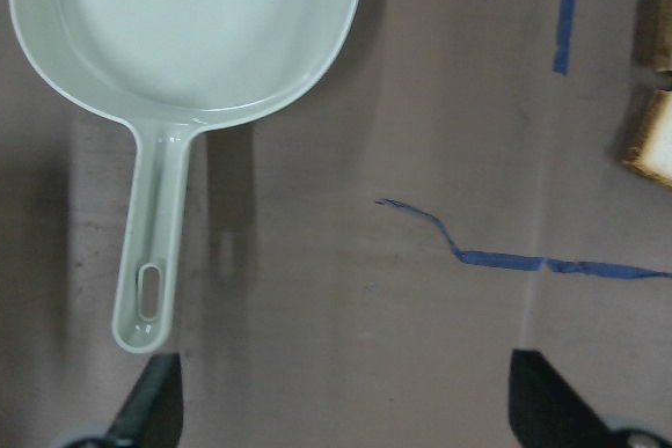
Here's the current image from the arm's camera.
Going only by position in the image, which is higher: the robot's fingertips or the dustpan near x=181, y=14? the dustpan near x=181, y=14
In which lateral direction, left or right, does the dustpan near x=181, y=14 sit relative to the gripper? left
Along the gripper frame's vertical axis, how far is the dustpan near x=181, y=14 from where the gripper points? 5.6 in up
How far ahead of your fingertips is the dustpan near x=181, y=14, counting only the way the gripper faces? 9.2 in
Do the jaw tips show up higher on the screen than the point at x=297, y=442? yes
